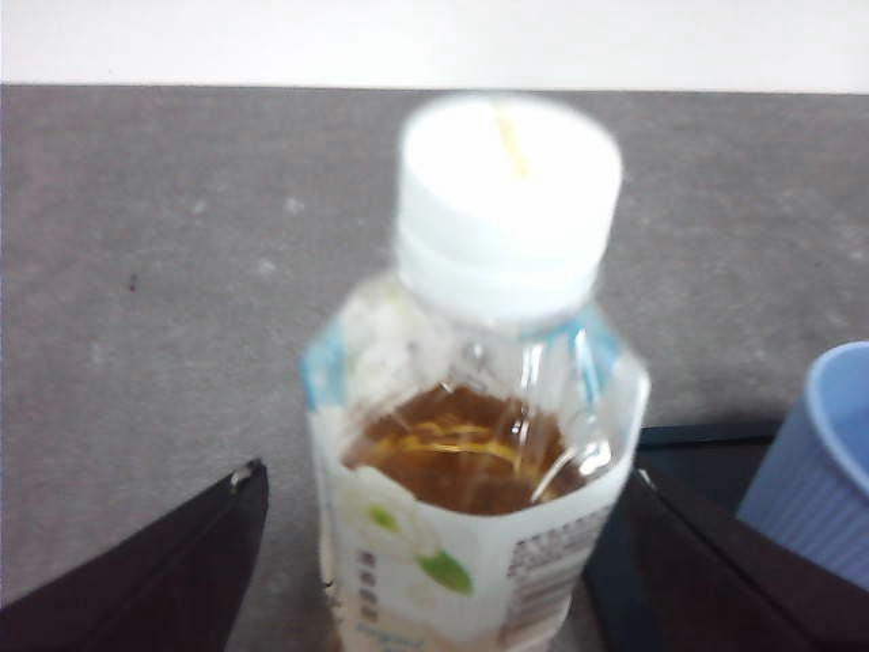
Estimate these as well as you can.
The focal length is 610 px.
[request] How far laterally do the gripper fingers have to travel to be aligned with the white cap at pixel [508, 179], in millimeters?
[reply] right: 12 millimeters
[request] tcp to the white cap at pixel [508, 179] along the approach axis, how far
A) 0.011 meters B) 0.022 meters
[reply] B) 0.022 meters
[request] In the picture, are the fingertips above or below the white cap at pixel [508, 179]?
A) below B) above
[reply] A) below
